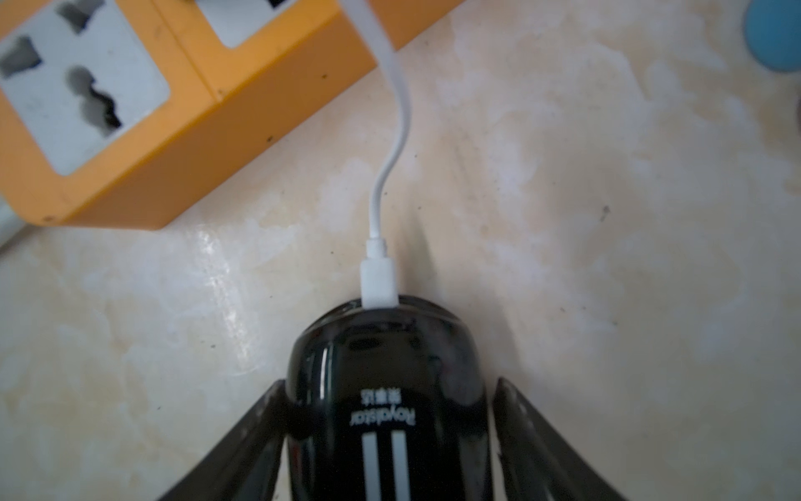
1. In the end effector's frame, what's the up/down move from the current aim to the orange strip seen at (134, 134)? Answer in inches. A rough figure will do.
up: 3
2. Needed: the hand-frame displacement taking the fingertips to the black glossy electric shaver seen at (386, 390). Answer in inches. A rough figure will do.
left: 0, up: 1, back: 1
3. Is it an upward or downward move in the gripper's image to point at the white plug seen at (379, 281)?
up
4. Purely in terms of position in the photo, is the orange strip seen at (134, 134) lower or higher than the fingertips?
higher
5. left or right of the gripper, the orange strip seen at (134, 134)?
left
